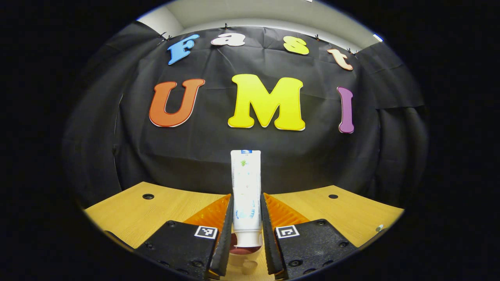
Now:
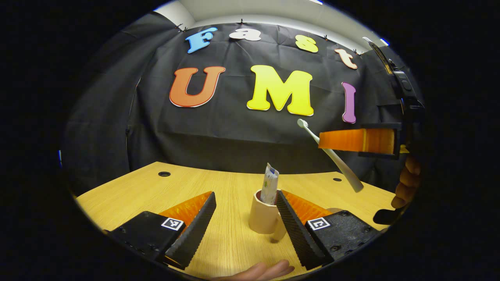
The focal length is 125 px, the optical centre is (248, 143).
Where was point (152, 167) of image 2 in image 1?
[139, 189]
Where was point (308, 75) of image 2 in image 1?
[298, 81]
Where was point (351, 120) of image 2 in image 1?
[348, 130]
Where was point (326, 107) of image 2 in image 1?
[320, 118]
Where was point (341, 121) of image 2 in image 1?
[337, 132]
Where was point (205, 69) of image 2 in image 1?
[184, 83]
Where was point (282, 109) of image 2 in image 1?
[268, 124]
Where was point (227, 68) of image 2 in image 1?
[207, 80]
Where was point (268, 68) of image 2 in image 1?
[252, 76]
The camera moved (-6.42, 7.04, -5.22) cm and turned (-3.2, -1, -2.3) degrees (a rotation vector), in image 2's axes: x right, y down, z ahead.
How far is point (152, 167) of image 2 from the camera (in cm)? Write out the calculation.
Same point in image 1: (139, 189)
Lens distortion: too large to triangulate
Depth ≈ 44.1 cm
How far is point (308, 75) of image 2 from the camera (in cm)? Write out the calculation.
Same point in image 1: (298, 81)
Lens distortion: too large to triangulate
Depth ≈ 56.1 cm
